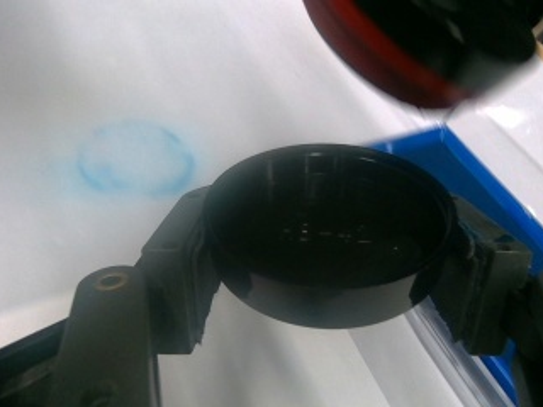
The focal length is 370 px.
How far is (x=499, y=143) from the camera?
245 mm

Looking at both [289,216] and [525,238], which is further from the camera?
[525,238]

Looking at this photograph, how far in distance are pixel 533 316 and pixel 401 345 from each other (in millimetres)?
89

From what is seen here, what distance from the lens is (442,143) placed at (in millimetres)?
202

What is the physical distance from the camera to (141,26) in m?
0.221

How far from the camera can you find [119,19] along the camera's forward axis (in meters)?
0.220

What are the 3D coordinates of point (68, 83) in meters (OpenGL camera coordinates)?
(-0.098, 0.058, -0.182)

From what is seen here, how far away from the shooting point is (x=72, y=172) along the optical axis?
0.509ft

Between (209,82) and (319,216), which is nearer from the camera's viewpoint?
(319,216)

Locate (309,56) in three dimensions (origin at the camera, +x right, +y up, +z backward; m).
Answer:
(0.026, 0.099, -0.247)

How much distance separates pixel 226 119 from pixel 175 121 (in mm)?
26

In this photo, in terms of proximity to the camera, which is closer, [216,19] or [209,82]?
[209,82]

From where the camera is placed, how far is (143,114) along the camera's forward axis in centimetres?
18.2

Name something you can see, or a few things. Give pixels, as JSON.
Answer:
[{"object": "round black cup", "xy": [328, 224]}]

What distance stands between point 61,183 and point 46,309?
2.05 inches

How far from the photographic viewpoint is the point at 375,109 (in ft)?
0.759

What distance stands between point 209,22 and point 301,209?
201mm

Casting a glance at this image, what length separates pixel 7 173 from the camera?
0.148 metres
